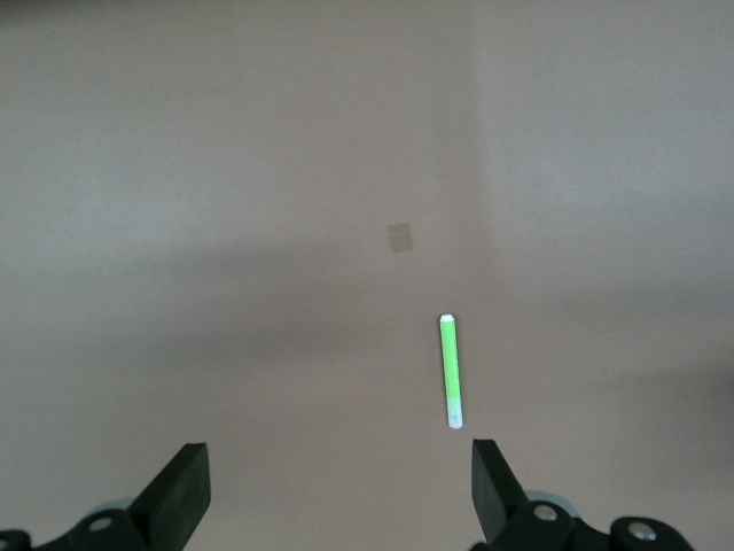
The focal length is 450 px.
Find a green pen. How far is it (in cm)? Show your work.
Position in the image: (450, 370)
Opposite edges: (446, 313), (455, 428)
Size in pixels = √((455 - 446)² + (428 - 313)²) = 115 px
Real size ≈ 13.6 cm
Depth = focal length · real size / size in pixels = 450 · 13.6 / 115 = 53.2 cm
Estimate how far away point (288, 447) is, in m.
0.532
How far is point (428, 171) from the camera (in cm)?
46.8
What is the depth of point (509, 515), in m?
0.111
